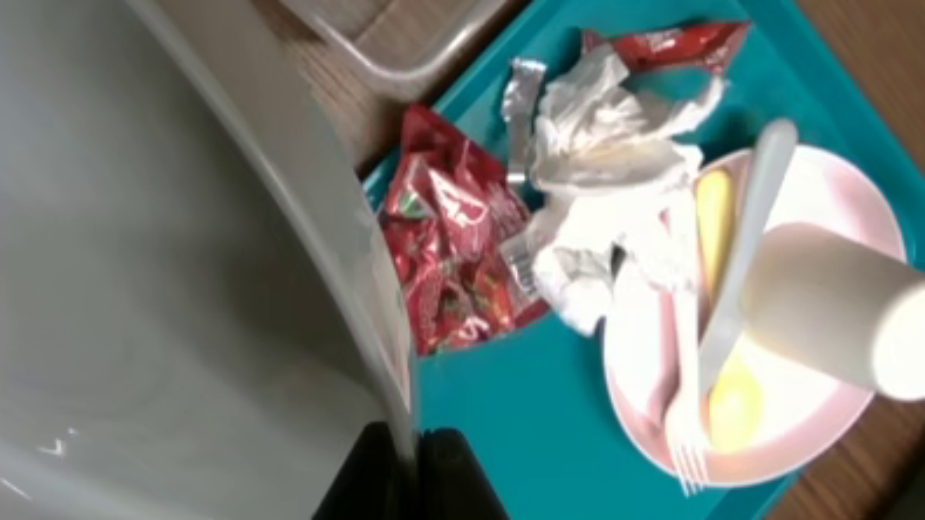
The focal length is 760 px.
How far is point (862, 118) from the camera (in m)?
0.400
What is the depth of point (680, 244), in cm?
36.7
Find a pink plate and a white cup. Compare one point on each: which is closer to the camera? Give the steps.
Pink plate: pixel (834, 200), depth ≈ 40.1 cm
White cup: pixel (848, 312), depth ≈ 34.4 cm
Comparison: 34.4 < 40.1
Closer to the camera: white cup
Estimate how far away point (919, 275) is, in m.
0.341
